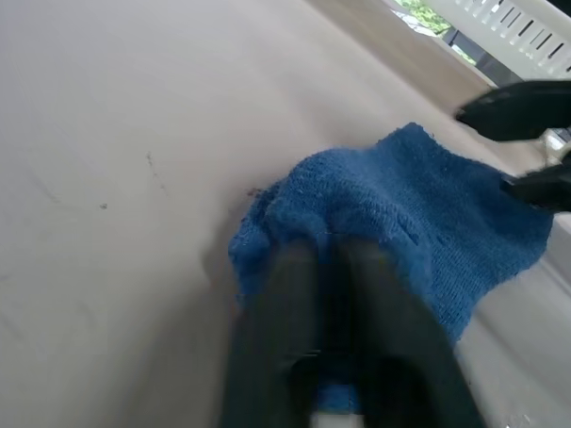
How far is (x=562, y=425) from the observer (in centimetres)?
11.8

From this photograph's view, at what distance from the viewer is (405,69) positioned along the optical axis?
1.128ft

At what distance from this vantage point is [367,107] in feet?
0.745

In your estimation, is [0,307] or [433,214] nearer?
[0,307]

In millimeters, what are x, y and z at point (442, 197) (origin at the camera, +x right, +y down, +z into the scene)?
(71, -7, 165)

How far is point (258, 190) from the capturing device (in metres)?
0.121

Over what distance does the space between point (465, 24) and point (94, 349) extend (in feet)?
1.170

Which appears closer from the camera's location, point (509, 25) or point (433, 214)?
point (433, 214)

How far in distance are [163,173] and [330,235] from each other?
0.176ft

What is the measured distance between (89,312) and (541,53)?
1.161 feet

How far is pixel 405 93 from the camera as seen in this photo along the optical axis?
0.953ft

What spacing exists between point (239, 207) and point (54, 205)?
4.9 centimetres

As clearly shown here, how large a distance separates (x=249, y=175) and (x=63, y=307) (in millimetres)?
68

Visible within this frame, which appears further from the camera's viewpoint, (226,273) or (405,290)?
(226,273)

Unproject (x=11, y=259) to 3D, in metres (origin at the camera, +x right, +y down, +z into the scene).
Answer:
(-0.060, 0.010, 0.080)

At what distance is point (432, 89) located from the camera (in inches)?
13.50

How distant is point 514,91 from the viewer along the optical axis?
0.168m

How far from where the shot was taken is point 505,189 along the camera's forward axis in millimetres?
156

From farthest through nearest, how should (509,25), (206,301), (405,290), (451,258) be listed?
1. (509,25)
2. (451,258)
3. (206,301)
4. (405,290)

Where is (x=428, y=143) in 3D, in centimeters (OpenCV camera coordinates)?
(7.1, -3.5, 18.0)

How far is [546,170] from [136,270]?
15.6 cm

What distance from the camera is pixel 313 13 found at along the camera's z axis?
12.45 inches

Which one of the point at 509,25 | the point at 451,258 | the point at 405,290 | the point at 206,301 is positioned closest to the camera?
the point at 405,290
